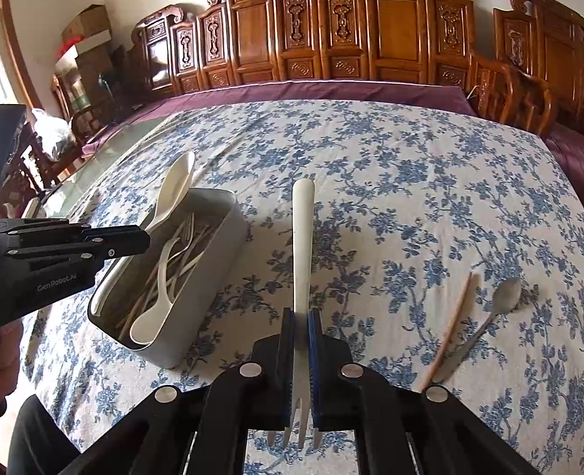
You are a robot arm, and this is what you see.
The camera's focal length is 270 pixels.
Subtracting the depth of pixel (151, 408) from that of pixel (125, 257) gives 13 cm.
The distance of pixel (125, 257) from pixel (151, 408) is about 16 cm.
Pixel (267, 405) is at a depth of 7 cm.
The camera's distance to pixel (380, 332) comes out to 23 cm.
From the lens, pixel (439, 465) is about 4 cm away.
The distance from the camera to pixel (510, 203) is 30 cm.
Pixel (392, 28) appears at a camera distance of 86 cm.
The segment joining pixel (510, 203) and pixel (267, 405) has a length of 41 cm.
